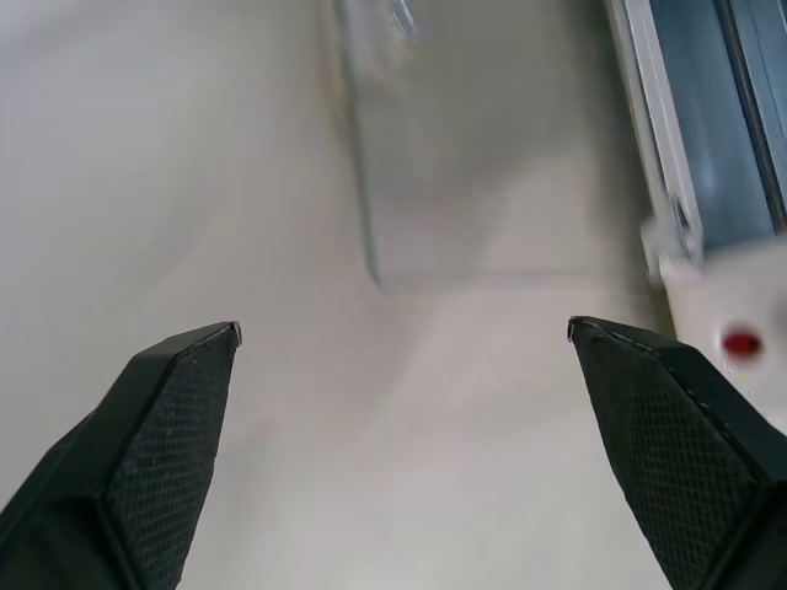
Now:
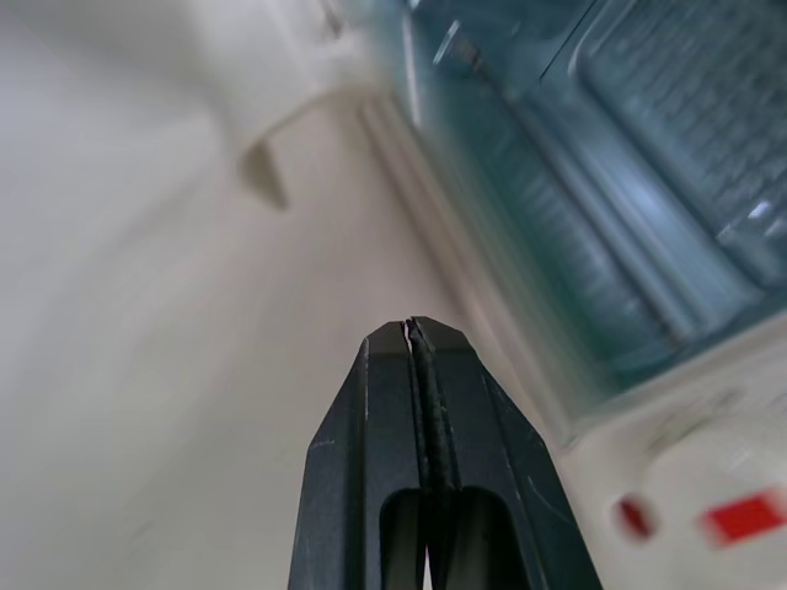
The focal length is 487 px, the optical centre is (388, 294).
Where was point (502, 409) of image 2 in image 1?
on the gripper
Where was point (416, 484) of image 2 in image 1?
on the gripper
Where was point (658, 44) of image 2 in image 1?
out of view
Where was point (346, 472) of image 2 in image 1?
on the gripper
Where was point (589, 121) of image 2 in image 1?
out of view
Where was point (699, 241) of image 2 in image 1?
out of view
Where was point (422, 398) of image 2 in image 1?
on the gripper
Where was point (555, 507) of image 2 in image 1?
on the gripper
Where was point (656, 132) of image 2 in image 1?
out of view
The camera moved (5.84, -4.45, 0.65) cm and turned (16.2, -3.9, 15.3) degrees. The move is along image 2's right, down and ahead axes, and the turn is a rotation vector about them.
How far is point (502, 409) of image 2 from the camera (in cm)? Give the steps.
Match in image 1: it moves with the camera, so can't triangulate
Depth by eye ≈ 6.8 cm
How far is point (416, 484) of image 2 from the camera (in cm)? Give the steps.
Match in image 1: it moves with the camera, so can't triangulate
Depth by eye ≈ 5.8 cm
